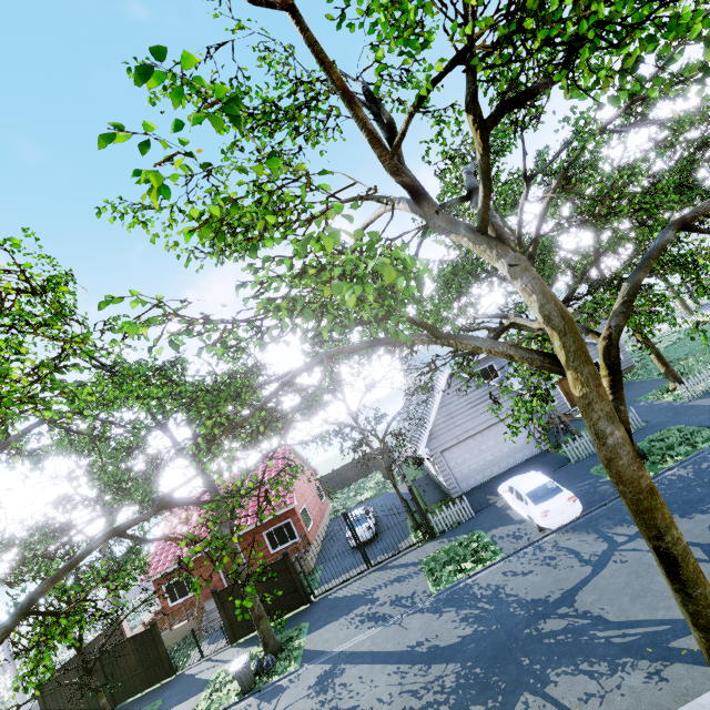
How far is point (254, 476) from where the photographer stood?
223 inches

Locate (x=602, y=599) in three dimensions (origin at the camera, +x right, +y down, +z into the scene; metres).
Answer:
(6.34, 6.26, 9.08)

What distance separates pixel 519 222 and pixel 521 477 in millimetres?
10353

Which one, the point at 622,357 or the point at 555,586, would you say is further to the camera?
the point at 622,357

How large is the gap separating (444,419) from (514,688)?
12295 mm

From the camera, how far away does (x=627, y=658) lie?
291 inches

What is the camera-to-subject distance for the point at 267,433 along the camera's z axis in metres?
6.49

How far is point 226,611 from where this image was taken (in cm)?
1678

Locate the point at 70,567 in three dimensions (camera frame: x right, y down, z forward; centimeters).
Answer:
(-587, 438, 732)

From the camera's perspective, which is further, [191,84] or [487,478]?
[487,478]

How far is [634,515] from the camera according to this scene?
4.86m

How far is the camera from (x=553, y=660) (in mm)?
8164

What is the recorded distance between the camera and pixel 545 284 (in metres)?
5.36

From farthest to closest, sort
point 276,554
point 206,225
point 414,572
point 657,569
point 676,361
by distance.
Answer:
point 676,361 → point 276,554 → point 414,572 → point 657,569 → point 206,225

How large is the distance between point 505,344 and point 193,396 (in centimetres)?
721

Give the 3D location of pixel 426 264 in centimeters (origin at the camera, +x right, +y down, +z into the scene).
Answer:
(58, -74, 289)

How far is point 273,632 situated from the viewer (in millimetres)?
14367

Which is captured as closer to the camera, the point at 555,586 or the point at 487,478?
the point at 555,586

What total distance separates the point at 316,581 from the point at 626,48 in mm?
21836

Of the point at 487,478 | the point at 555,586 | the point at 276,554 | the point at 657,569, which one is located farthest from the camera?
the point at 276,554

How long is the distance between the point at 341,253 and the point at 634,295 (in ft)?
14.9

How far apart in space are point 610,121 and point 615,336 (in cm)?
1152

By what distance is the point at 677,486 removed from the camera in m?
11.9
